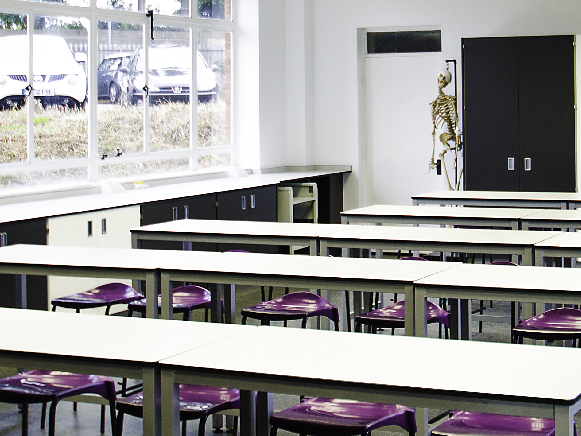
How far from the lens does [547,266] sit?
578 centimetres

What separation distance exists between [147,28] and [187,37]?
0.65 m

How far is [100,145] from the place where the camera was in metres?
8.19

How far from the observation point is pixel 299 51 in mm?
10239

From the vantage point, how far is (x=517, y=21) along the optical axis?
9.64m

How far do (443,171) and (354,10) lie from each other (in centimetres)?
203

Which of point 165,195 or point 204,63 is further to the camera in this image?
point 204,63

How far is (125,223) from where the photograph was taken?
22.7 ft

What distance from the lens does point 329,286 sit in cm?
380

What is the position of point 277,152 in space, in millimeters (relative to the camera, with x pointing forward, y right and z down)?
(10273, -144, -726)

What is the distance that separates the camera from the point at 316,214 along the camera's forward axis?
374 inches

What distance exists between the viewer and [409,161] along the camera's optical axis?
10.3m

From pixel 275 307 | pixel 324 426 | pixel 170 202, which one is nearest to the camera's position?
pixel 324 426

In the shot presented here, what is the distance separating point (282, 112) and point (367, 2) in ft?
5.01

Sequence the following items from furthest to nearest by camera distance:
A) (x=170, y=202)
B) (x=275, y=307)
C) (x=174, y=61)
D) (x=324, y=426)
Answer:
(x=174, y=61) > (x=170, y=202) > (x=275, y=307) > (x=324, y=426)

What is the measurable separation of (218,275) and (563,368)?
76.9 inches

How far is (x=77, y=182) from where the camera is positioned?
7.93m

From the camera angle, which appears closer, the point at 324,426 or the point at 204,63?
the point at 324,426

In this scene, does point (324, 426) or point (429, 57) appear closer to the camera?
point (324, 426)

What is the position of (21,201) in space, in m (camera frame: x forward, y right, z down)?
(7.23, -2.07, -0.13)

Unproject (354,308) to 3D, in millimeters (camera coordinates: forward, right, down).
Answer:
(5914, 406, 578)

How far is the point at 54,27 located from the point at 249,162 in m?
3.02

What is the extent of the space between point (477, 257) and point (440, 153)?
1.25 metres
